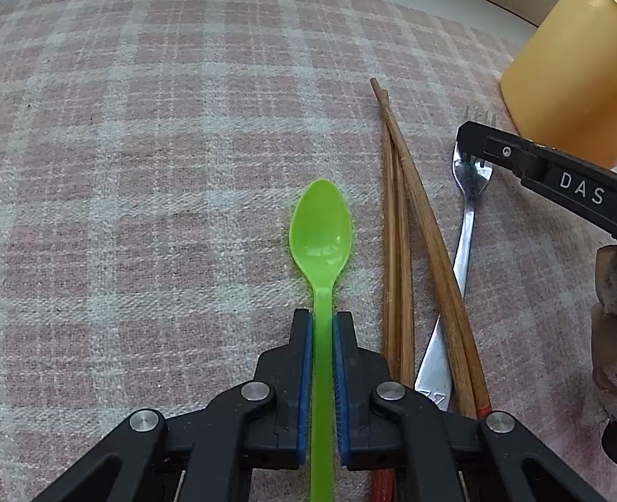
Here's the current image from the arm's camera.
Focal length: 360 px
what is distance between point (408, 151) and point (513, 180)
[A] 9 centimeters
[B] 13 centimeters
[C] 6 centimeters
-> [A]
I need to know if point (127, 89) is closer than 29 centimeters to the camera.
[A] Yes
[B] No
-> [A]
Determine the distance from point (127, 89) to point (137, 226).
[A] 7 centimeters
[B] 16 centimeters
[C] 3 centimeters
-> [A]
